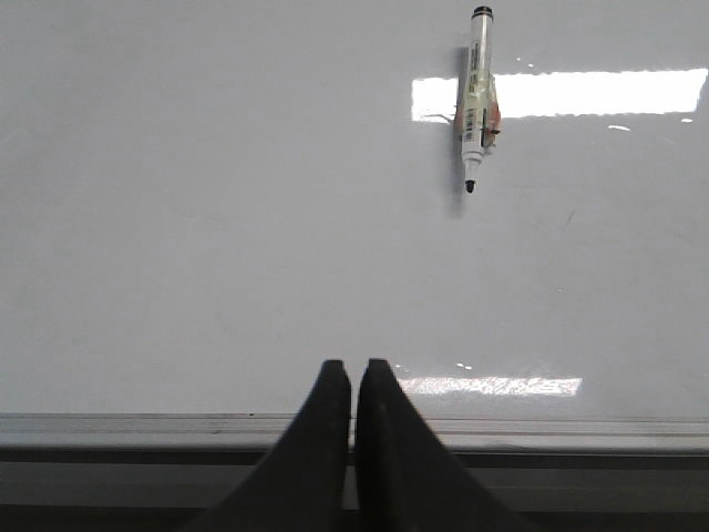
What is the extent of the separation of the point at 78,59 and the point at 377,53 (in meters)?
0.219

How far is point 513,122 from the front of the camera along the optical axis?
1.266 ft

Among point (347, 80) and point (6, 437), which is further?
point (347, 80)

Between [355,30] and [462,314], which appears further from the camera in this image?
[355,30]

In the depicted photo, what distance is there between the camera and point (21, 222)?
14.31 inches

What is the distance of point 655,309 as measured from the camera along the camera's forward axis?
0.345m

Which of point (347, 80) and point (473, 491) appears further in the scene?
point (347, 80)

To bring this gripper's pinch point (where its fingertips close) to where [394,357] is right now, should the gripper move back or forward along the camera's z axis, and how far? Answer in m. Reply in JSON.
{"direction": "forward", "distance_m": 0.219}

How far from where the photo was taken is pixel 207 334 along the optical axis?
1.115 ft

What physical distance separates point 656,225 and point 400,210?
0.551 feet

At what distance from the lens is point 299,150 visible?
0.379m

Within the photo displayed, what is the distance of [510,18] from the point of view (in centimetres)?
41.4

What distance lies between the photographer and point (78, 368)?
33.4 cm

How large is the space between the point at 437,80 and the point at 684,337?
9.22 inches

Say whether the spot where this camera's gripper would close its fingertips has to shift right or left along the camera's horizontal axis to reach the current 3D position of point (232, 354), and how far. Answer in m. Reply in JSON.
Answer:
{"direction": "left", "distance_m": 0.075}

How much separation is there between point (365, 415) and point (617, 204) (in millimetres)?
326

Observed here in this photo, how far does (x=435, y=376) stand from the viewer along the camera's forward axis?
332 mm

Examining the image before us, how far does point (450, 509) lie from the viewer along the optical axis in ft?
0.217

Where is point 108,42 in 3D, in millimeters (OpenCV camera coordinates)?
(-183, -149, 407)

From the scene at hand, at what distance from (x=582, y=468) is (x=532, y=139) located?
21.3 centimetres

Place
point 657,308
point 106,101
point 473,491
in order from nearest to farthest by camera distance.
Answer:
point 473,491 → point 657,308 → point 106,101

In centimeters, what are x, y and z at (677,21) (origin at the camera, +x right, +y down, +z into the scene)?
(24.1, -16.6, 41.2)

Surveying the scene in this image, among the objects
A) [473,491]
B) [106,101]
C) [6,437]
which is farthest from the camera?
[106,101]

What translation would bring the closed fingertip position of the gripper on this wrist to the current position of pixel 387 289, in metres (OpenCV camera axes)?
(0.021, -0.004, 0.232)

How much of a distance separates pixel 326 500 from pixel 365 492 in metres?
0.032

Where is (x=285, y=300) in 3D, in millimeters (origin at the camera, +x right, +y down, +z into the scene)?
(-44, 36, 346)

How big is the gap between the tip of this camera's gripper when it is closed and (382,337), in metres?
0.225
